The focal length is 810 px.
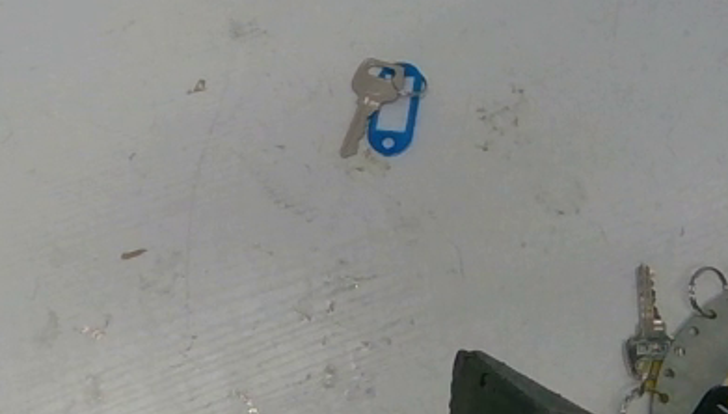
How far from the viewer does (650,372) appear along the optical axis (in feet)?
1.252

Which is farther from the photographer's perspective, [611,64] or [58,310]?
[611,64]

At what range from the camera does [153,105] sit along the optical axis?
16.08 inches

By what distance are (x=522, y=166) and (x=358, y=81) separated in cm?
9.1

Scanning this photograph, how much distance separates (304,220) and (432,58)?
106 millimetres

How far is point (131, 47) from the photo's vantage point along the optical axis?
41.7 cm

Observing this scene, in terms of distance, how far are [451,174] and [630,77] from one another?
0.101 m

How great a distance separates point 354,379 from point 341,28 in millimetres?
178

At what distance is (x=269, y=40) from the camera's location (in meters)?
0.422

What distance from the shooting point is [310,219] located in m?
0.395

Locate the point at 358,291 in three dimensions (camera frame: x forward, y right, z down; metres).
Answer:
(0.386, -0.004, 0.041)

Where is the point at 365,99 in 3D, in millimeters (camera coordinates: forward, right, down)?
(414, -1, -53)

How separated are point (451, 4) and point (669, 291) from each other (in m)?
0.176

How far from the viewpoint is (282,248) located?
0.390 meters

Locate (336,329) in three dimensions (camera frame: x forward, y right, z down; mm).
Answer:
(380, -14, 58)

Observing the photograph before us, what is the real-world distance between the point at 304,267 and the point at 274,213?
0.031 meters

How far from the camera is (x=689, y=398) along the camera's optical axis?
379 mm

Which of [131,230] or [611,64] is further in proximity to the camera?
[611,64]

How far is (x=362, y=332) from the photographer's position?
0.381 metres

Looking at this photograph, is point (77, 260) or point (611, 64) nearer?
point (77, 260)

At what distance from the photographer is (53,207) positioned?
390 mm
